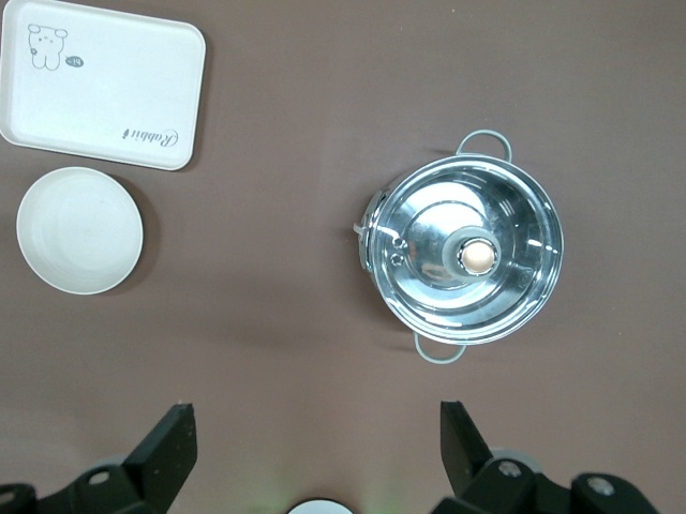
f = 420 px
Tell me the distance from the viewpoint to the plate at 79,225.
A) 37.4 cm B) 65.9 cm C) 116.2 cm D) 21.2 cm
B
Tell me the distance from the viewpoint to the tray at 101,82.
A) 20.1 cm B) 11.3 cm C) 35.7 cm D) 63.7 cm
D
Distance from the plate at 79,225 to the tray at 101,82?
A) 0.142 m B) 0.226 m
B
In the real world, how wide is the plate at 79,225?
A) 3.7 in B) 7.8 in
B
